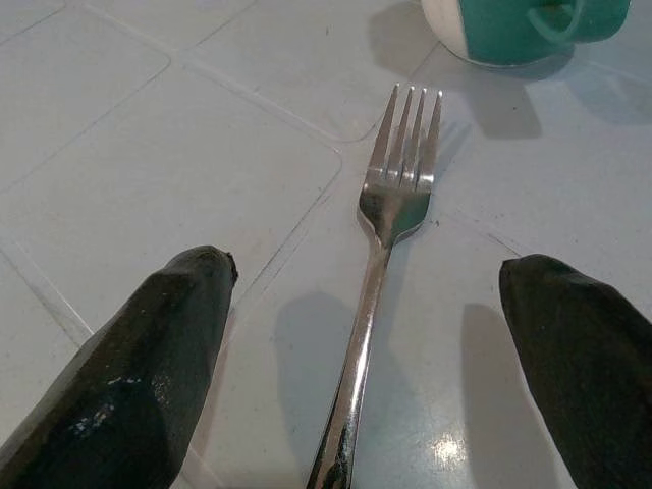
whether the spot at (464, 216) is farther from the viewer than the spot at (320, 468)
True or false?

true

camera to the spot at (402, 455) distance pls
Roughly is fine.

10 cm

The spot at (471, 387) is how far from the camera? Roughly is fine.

11 cm

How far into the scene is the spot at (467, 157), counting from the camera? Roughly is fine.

15 cm

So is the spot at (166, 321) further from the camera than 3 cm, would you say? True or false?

true

